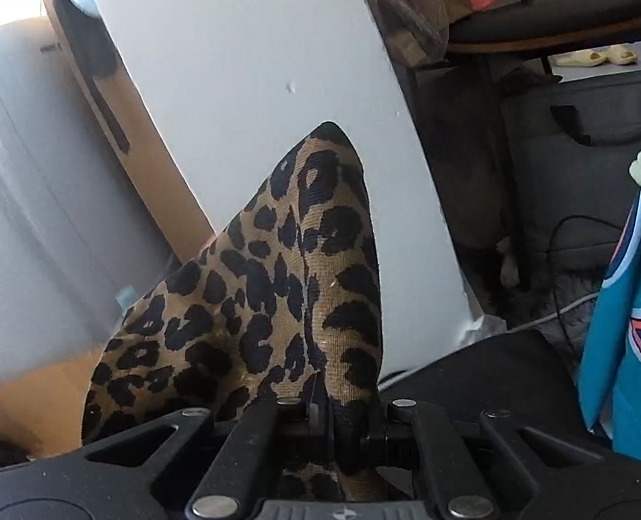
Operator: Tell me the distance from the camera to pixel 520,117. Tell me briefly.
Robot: Estimated at 0.560 m.
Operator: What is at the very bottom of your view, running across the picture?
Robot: Black gripper jaws
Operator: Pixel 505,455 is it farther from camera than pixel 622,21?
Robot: no
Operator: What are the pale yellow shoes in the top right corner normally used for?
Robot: They are worn on the feet to protect them while walking.
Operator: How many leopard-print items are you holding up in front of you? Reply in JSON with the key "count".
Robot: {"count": 1}
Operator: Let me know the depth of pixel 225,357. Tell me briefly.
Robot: I'd estimate 0.190 m.
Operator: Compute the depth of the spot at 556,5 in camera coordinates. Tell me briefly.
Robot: It's roughly 0.444 m from the lens.
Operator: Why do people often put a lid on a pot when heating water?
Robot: The lid traps heat and steam, so the water boils faster.
